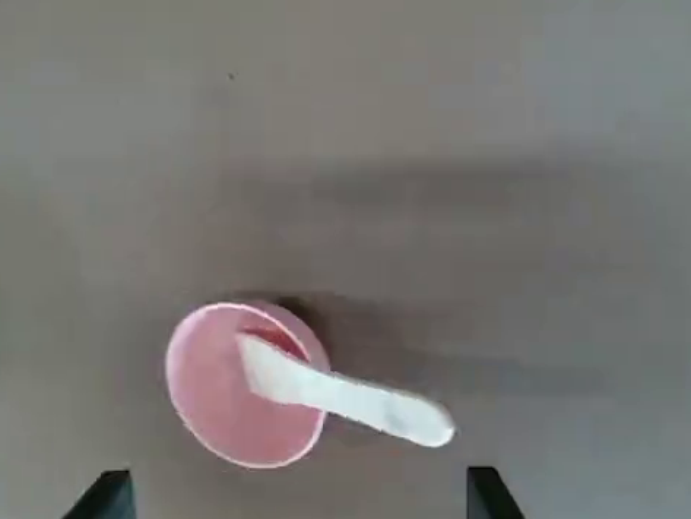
between the pink bowl and the spot at <6, 484> which is further from camera
Not visible? Then just say None.
=> The spot at <6, 484>.
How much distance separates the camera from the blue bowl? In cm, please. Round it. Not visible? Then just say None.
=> None
Work out how far the spot at <269, 385> is from the spot at <230, 385>. In cm, please. Round it.
=> 4 cm.
What's the range from the camera to the spot at <434, 48>? In cm, please. Round it.
=> 34 cm.
